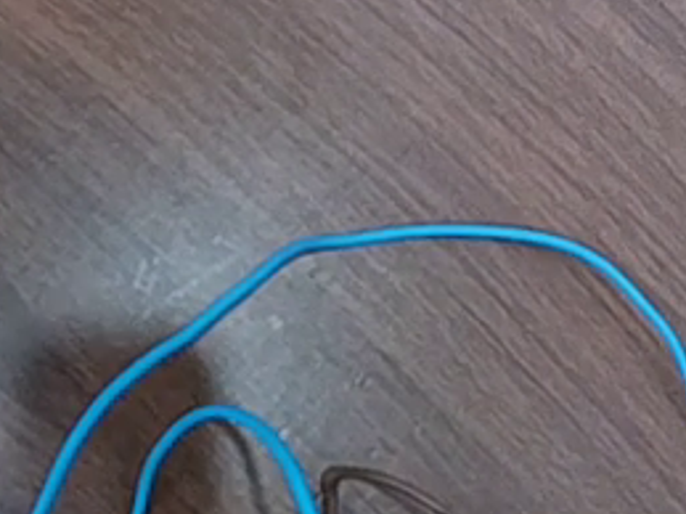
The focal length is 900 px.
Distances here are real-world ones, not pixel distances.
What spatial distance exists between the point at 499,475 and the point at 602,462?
2.3 centimetres

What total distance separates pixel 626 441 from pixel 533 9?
89mm

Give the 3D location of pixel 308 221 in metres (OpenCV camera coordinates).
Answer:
(-0.006, -0.006, 0.165)

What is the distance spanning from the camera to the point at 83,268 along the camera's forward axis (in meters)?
0.15

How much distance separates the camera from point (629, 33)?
7.32 inches

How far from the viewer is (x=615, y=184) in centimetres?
18.0

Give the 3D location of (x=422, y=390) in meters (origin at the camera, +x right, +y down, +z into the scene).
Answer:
(0.015, 0.024, 0.165)

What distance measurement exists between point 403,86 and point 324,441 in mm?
69

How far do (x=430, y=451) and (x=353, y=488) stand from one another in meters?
0.02

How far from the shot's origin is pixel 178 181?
161 mm

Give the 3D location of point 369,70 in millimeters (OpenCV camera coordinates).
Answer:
(6, -36, 172)

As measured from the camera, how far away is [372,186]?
0.552ft

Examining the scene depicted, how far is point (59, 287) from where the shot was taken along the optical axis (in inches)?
6.05

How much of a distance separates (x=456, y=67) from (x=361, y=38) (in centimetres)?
2.0

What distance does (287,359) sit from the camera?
0.526 feet

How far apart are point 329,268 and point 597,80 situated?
2.79 inches

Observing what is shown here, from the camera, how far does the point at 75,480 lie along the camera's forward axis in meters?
0.15

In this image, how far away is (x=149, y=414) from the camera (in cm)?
15.4
